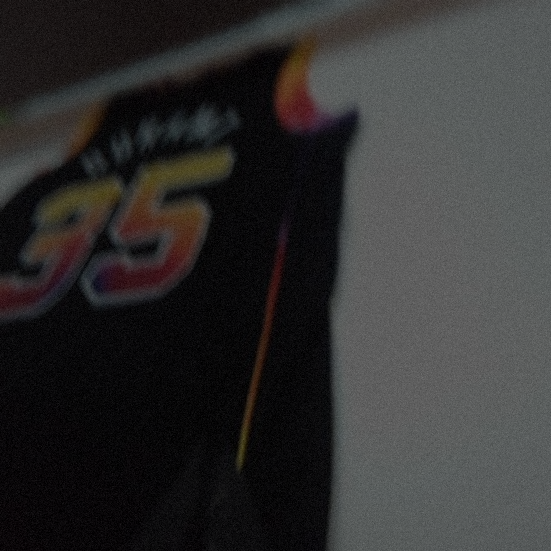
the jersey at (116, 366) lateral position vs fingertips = 95 millimetres left
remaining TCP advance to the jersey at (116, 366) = 209 millimetres
